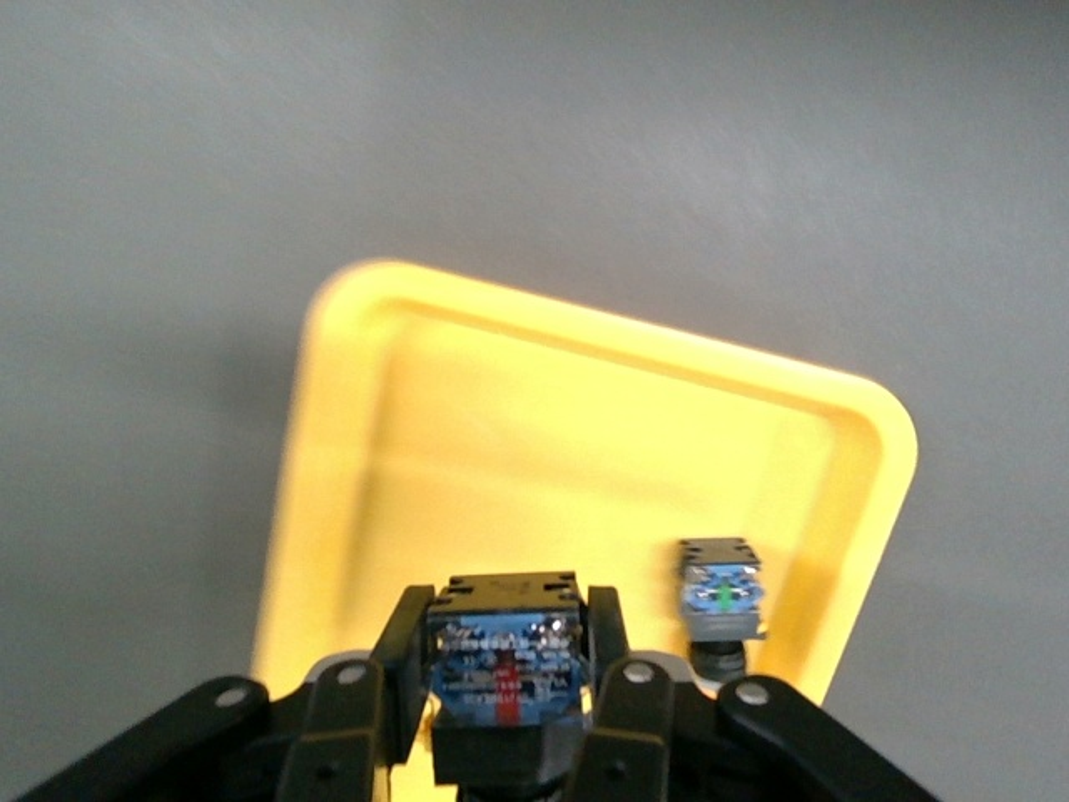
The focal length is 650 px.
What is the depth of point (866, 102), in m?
0.27
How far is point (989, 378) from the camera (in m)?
0.29
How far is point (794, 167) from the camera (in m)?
0.28
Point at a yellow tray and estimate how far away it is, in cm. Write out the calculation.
Pixel: (485, 426)
Opposite edges: (283, 470), (875, 564)
Apparent size = √((875 − 283)² + (564 − 470)²) = 599 px
True size ≈ 26.5 cm
Depth = focal length × true size ÷ apparent size = 650 × 26.5 ÷ 599 = 28.8 cm
